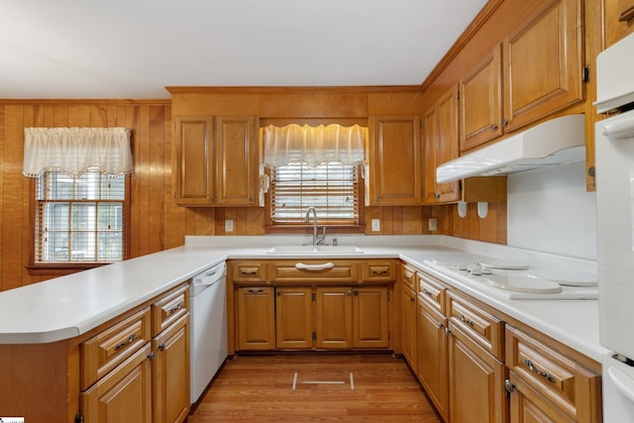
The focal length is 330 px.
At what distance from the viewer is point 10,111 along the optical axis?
131 inches

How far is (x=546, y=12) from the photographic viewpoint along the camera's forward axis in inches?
53.7

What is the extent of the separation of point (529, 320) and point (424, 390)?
4.73ft

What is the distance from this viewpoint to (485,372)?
131cm

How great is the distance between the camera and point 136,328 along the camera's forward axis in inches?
52.4

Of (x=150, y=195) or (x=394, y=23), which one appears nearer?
(x=394, y=23)

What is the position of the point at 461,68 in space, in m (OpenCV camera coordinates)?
(0.97, -0.96, 2.22)

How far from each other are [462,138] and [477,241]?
823 millimetres

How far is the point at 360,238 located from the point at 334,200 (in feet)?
1.51

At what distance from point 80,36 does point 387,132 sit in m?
2.38

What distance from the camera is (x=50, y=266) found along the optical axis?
131 inches

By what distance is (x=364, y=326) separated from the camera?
270cm

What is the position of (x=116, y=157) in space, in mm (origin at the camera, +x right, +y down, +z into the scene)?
(-1994, -532, 3301)

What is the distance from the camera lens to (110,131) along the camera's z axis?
10.9ft

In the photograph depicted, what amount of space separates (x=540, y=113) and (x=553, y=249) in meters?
0.80

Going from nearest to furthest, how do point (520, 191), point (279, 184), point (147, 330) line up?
point (147, 330)
point (520, 191)
point (279, 184)

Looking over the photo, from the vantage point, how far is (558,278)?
1436 mm

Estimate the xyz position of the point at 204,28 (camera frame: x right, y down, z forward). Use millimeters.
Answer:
(-712, -1157, 2098)

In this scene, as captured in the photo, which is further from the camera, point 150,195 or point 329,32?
point 150,195

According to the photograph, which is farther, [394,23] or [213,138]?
[213,138]

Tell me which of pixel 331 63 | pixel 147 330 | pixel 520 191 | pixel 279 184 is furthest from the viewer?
pixel 279 184

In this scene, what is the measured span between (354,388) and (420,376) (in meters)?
0.45

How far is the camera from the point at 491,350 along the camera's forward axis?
1.25m
